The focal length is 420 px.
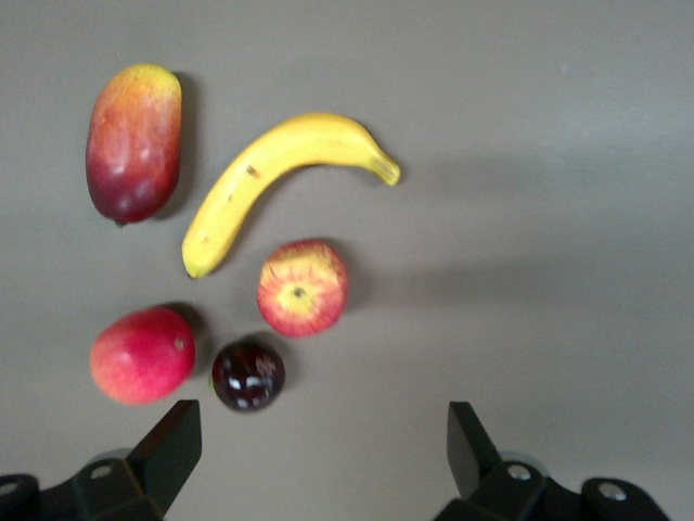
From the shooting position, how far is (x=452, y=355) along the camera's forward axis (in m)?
0.371

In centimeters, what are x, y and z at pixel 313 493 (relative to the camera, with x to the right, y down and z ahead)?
(-3.6, 22.3, 40.8)

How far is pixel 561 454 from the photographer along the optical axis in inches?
15.15

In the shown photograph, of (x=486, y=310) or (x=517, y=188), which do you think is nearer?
(x=517, y=188)

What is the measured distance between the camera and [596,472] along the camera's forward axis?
0.387 m

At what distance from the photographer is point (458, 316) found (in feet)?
1.194

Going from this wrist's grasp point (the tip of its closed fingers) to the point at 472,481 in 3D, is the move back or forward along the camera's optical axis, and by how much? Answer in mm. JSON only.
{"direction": "back", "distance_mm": 45}

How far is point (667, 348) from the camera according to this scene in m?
0.359

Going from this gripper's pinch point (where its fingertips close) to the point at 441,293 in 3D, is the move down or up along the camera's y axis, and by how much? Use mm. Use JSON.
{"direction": "up", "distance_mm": 38}

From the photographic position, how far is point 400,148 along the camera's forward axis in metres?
0.339

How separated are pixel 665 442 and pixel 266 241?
1.311 ft

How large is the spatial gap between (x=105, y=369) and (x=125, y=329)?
0.032 meters

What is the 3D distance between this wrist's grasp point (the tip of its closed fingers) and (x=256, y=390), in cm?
18.4

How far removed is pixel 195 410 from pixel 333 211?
23.0 centimetres

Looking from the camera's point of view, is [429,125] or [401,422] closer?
[429,125]

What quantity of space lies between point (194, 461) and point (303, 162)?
8.85 inches

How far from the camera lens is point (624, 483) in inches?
3.80

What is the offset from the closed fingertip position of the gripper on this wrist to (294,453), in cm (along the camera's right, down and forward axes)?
(-4.3, 11.7, 23.6)

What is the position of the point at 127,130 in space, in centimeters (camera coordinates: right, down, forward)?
(-15.8, -9.5, 29.6)

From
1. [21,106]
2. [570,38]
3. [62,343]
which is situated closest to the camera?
[570,38]

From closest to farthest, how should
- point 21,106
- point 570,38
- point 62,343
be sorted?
point 570,38 < point 21,106 < point 62,343

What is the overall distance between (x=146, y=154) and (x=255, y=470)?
0.304 metres

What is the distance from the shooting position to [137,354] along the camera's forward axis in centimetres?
31.5

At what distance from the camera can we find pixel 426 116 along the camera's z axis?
333mm

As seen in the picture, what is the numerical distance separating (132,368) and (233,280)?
10.5 cm

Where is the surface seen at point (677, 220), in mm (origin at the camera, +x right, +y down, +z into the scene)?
(265, -36, 338)

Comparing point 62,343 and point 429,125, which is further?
point 62,343
